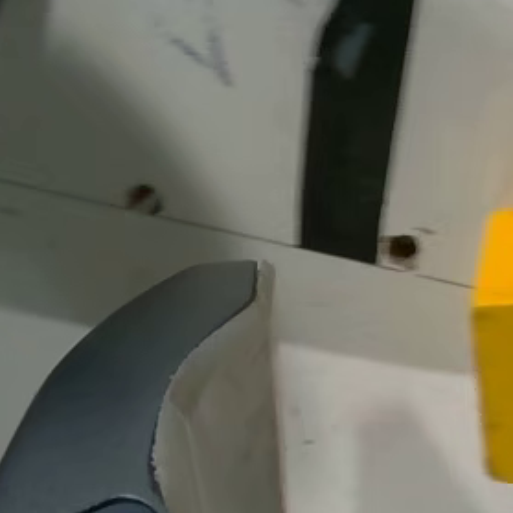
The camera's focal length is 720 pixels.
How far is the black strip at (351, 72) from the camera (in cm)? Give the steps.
Physical size ~ 1.8 cm
Endpoints: (314, 68), (401, 79)
Apparent size = sqrt((401 - 314)**2 + (79 - 68)**2) = 88 px
Depth = focal length * physical size / apparent size = 720 * 1.8 / 88 = 14.7 cm
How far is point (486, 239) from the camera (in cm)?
14.2
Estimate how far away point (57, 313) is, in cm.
21.1
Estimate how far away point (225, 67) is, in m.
0.15
